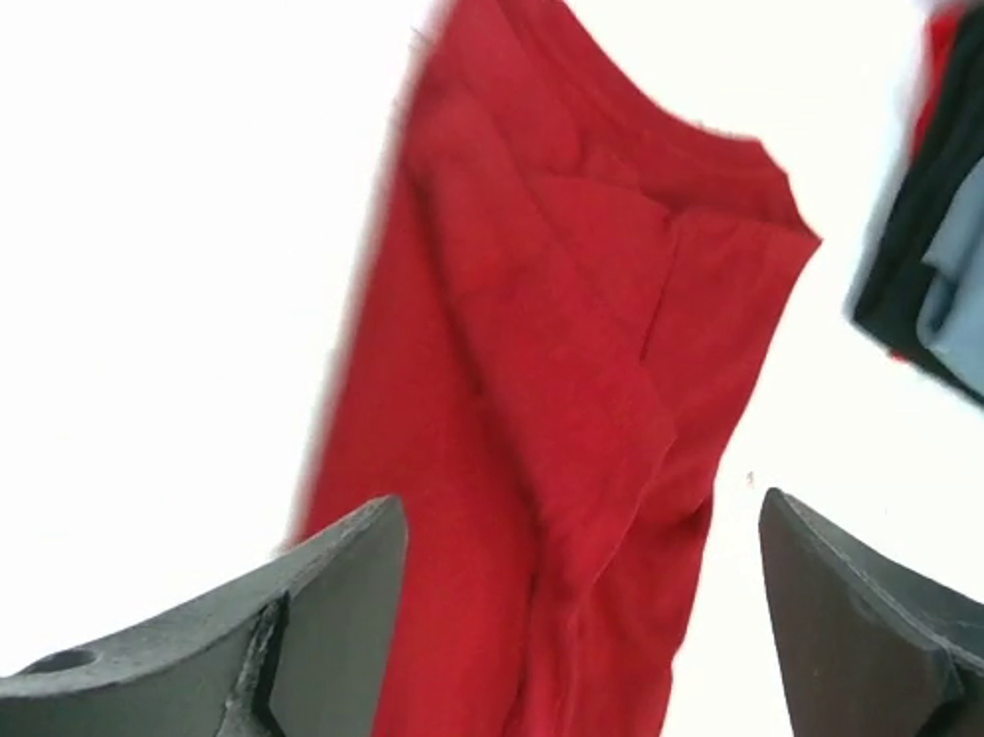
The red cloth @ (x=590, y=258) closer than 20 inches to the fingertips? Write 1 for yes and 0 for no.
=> 1
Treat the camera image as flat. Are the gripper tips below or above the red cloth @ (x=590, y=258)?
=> below
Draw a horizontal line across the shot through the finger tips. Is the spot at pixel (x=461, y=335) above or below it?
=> above
